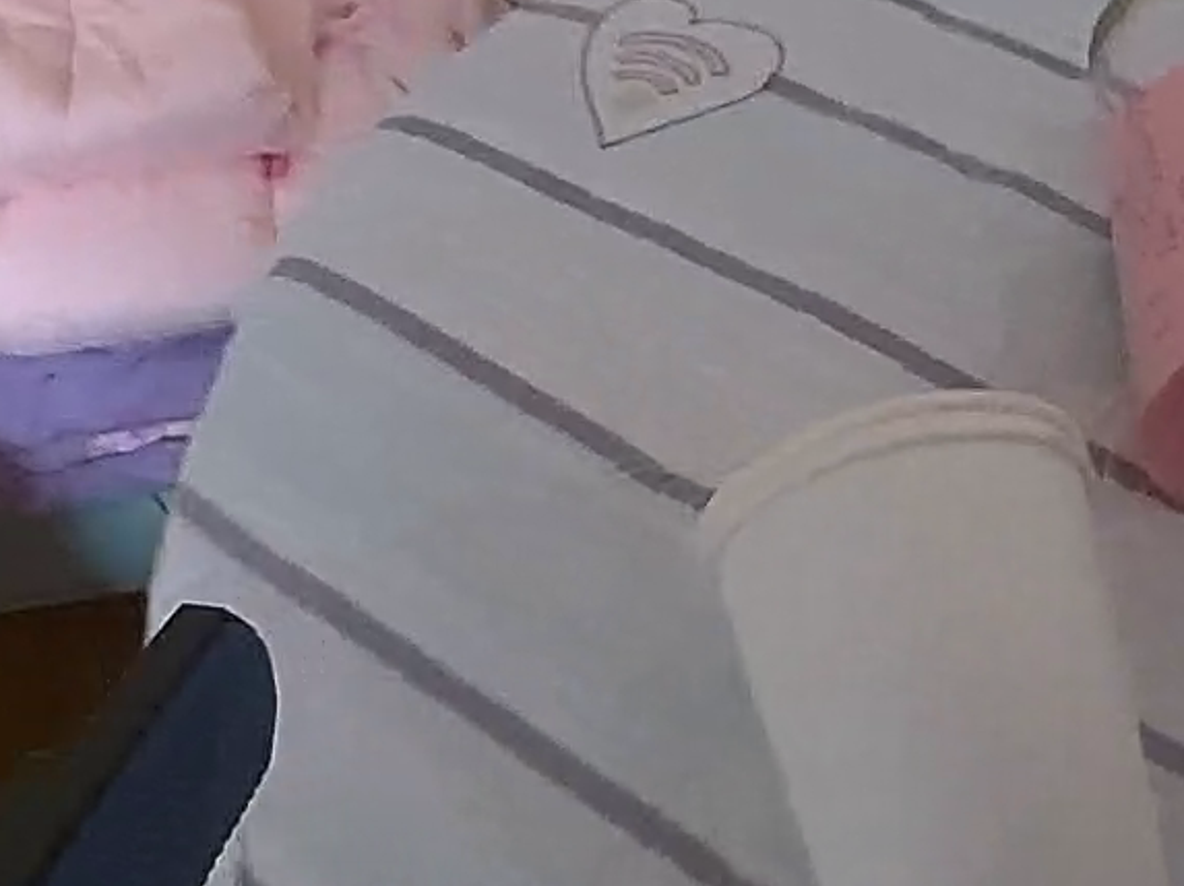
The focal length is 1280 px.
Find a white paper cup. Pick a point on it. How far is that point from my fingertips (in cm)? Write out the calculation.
Where the fingertips would meet: at (774, 587), depth ≈ 13.1 cm
White paper cup: at (912, 577), depth ≈ 20.1 cm
Forward = object depth − fingertip depth = 20.1 − 13.1 = 7.0 cm
Right of the fingertips ≈ 2.2 cm
Down from the fingertips ≈ 1.7 cm
Total distance = √(forward² + right² + down²) = √(7.0² + 2.2² + 1.7²) = 7.5 cm
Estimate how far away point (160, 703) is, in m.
0.09
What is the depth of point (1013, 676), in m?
0.19
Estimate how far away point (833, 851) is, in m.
0.19
